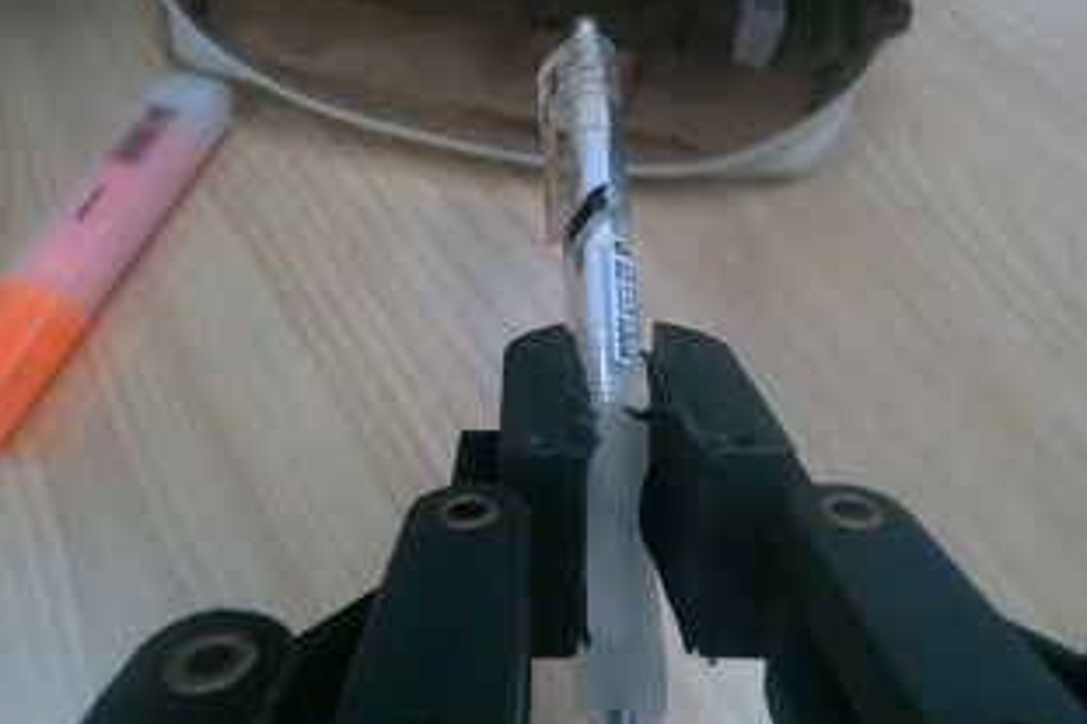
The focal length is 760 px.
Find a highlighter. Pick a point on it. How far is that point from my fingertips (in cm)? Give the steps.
Where the fingertips would meet: at (604, 389), depth: about 11.2 cm
Highlighter: at (57, 267), depth: about 18.8 cm
Forward = object depth - fingertip depth = 18.8 - 11.2 = 7.6 cm
Right of the fingertips: about -13.0 cm
Down from the fingertips: about -2.6 cm
Distance = sqrt(forward^2 + right^2 + down^2) = sqrt(7.6^2 + (-13.0)^2 + (-2.6)^2) = 15.3 cm
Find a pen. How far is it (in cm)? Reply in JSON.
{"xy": [595, 222], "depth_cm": 11.1}
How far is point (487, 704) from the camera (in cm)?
4.8
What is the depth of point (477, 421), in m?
0.178
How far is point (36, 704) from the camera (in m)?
0.151
